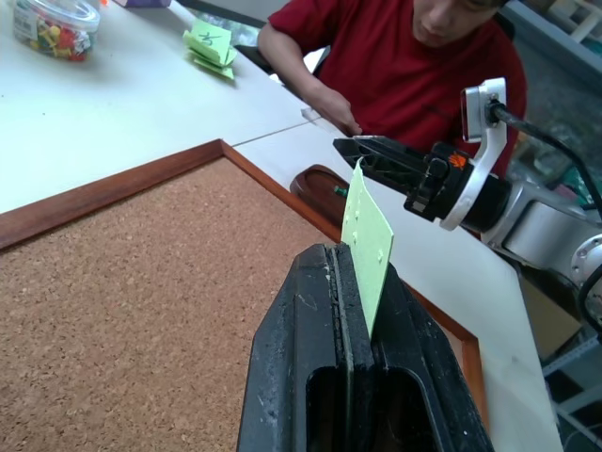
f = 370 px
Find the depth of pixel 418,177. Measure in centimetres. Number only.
29.4
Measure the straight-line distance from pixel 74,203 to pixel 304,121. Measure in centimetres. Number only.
41.5
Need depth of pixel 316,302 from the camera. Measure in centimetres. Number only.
6.9
